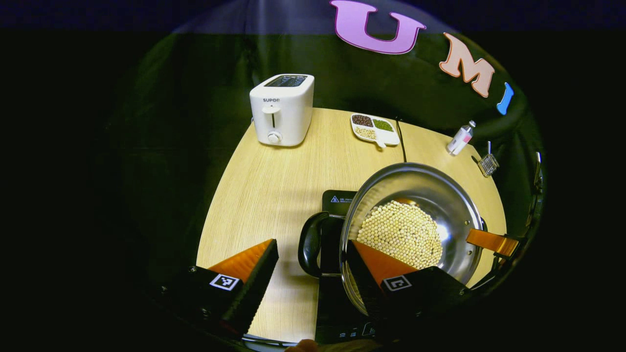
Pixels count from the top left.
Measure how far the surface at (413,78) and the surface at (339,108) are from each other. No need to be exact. About 13 in, straight-line.
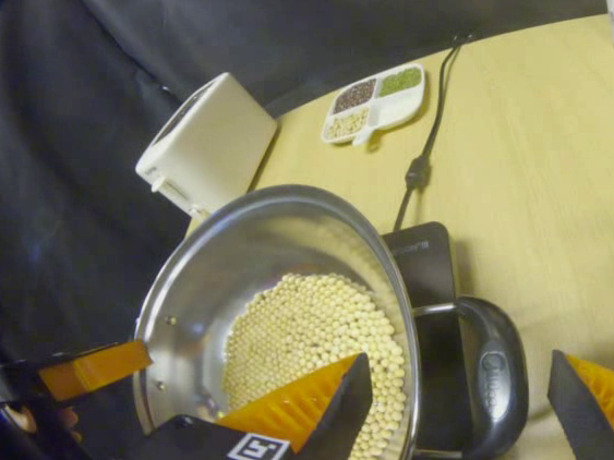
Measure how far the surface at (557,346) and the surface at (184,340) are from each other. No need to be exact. About 12 in, straight-line.
